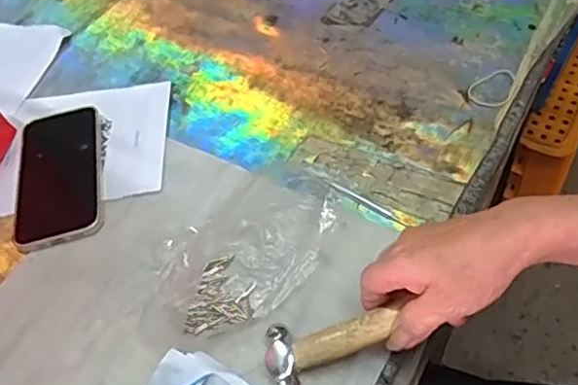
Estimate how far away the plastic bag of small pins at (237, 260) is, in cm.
48.1
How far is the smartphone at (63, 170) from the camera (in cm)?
53.7
